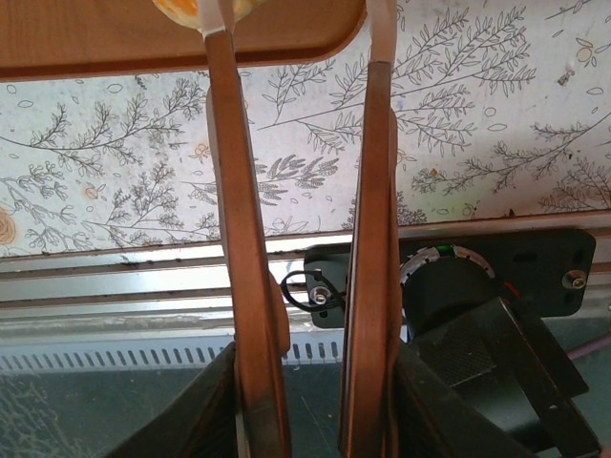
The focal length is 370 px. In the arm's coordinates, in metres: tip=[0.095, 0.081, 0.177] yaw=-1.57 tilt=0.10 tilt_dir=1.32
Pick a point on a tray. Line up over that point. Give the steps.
Tray: at (58, 38)
Where the gripper would land: (334, 169)
Error right in the image ≈ -0.167 m
Error up in the image ≈ 0.084 m
Image right, in the arm's axes = (cos(yaw), sin(yaw)) = (cos(-1.57), sin(-1.57)) = (0.001, -1.000)
Image up, in the arm's axes = (-sin(yaw), cos(yaw)) = (1.000, 0.001)
Move = error right × image right + error up × image up = -0.167 × (0.001, -1.000) + 0.084 × (1.000, 0.001) = (0.084, 0.167) m
Target = tip + move = (0.095, 0.081) + (0.084, 0.167) = (0.179, 0.248) m
Length of the move = √(0.084² + 0.167²) = 0.187 m
Lined up already (within 0.02 m)? 0.187 ≥ 0.02, so no
